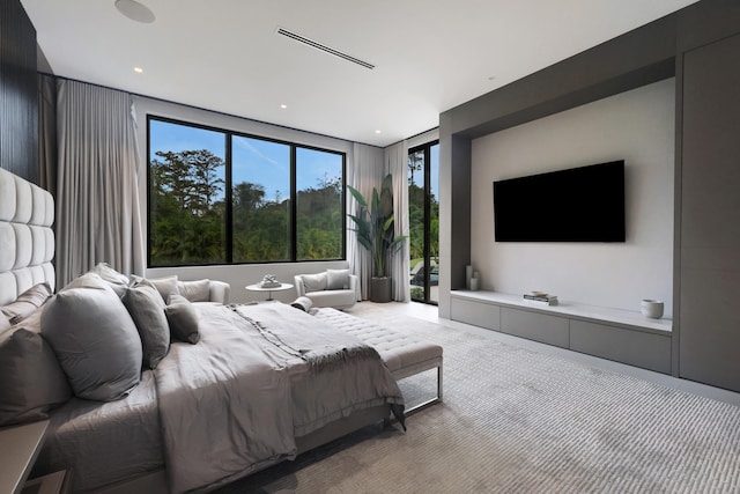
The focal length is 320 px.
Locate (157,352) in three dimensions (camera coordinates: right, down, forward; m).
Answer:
(-1.12, 0.56, 1.69)

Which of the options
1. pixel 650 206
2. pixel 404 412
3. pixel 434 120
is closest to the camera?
pixel 404 412

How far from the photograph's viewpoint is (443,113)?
4.74 meters

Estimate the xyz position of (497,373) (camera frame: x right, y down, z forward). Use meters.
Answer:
(1.14, 1.12, 2.85)

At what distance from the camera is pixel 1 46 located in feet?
6.91

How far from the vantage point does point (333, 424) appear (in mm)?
1796

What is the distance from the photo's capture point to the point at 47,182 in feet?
12.0

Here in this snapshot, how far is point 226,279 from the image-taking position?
490cm

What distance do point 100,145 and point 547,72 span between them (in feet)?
17.4

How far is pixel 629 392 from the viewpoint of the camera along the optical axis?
2.49 m

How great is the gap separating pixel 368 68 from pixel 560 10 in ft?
6.00

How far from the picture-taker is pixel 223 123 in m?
4.89

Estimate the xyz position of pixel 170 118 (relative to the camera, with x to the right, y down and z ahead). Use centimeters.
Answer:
(-281, -181, 452)

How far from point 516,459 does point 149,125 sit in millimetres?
5449

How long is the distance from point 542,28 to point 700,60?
1212 mm

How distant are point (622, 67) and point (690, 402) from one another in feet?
9.36

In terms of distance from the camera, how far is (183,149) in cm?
467

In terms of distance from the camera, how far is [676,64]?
266 centimetres

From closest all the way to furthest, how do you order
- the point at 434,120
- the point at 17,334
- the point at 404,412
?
the point at 17,334 < the point at 404,412 < the point at 434,120

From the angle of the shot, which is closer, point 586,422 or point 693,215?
point 586,422

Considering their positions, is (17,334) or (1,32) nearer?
(17,334)

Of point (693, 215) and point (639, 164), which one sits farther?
point (639, 164)

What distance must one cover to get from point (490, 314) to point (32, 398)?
13.2 feet
